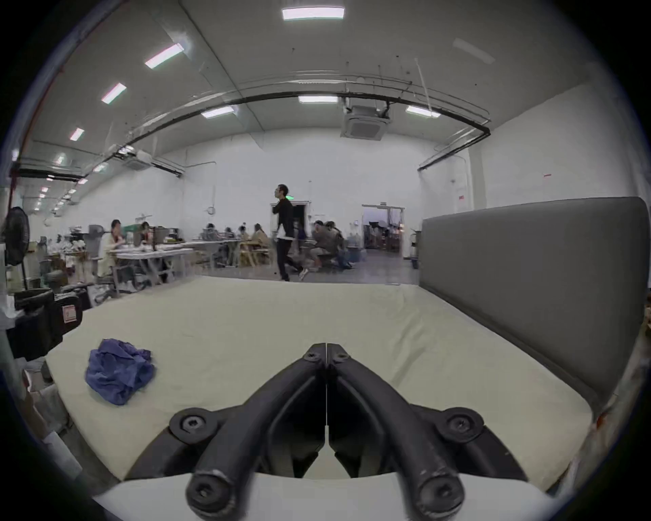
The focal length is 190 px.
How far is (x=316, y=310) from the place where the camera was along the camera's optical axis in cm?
90.9

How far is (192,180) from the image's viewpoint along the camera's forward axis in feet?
22.323

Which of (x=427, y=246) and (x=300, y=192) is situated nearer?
(x=427, y=246)

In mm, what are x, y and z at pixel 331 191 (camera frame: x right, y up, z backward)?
(245, 2649, -7034)

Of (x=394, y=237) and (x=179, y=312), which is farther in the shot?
(x=394, y=237)

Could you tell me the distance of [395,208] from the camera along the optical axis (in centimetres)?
714.4

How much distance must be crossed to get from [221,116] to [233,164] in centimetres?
214.2

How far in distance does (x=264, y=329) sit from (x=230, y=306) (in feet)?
1.089

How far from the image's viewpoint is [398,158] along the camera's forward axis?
6806 mm

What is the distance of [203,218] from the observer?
7.049 meters

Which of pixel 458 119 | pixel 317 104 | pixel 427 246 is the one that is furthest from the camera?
pixel 317 104

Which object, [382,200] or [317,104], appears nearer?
[317,104]

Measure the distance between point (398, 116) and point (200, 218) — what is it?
8808 mm

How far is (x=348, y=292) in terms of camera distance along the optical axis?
122.8 cm

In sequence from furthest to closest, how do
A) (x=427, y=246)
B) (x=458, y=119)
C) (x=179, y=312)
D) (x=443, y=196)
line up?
(x=443, y=196)
(x=458, y=119)
(x=427, y=246)
(x=179, y=312)

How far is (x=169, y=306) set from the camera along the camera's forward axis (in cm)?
77.7

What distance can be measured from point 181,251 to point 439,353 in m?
1.819

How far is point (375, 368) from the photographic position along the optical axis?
471 mm

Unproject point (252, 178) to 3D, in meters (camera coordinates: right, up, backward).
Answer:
(-2.920, 3.260, -6.895)

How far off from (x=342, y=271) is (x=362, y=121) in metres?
3.550

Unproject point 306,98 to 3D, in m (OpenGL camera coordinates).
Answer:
(-0.590, 5.025, -4.590)

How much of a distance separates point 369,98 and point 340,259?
3813mm

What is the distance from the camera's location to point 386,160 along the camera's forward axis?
6834mm
